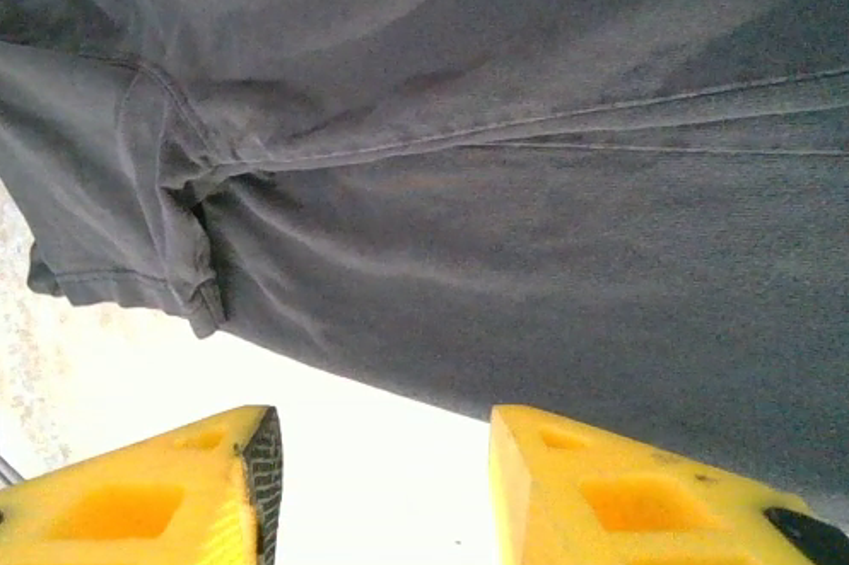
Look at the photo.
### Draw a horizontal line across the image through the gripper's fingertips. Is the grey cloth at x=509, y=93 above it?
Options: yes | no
yes

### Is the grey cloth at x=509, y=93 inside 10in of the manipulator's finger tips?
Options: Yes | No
Yes

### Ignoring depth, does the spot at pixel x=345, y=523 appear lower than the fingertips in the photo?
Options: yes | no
yes

